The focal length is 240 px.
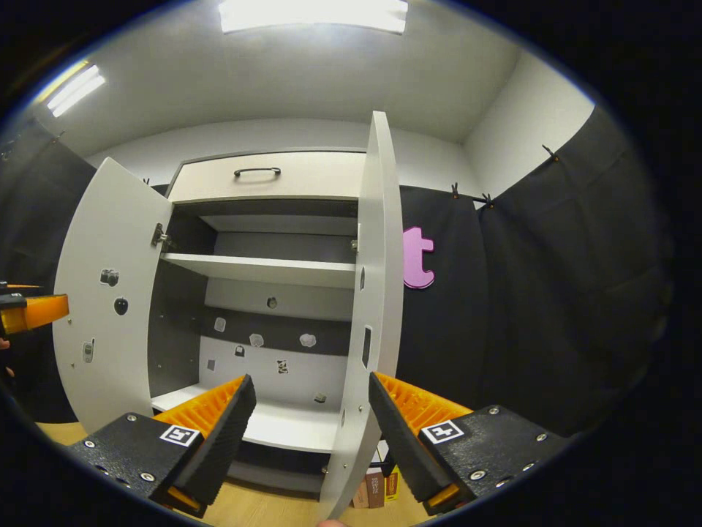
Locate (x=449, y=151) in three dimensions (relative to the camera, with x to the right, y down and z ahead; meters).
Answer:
(0.958, -1.150, 1.816)

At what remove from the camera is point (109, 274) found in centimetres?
26.7

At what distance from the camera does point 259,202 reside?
48.5 centimetres

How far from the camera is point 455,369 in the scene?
75.2 cm

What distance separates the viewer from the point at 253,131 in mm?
1687

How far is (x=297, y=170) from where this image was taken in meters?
0.501

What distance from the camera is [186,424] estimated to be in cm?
5.9

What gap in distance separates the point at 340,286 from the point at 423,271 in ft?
1.291

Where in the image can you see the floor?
[278,509]

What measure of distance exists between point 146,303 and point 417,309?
84.4 centimetres

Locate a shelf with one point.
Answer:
(271, 271)

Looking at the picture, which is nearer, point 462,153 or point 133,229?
point 133,229

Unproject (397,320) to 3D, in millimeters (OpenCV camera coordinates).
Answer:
(33, 44, 154)

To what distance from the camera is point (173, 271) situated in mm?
500

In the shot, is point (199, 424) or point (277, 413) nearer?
point (199, 424)

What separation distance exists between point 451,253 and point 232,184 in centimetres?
83.5

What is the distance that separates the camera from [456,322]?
32.13 inches

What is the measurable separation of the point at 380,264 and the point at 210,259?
0.414 metres

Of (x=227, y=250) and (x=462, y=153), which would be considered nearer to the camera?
(x=227, y=250)
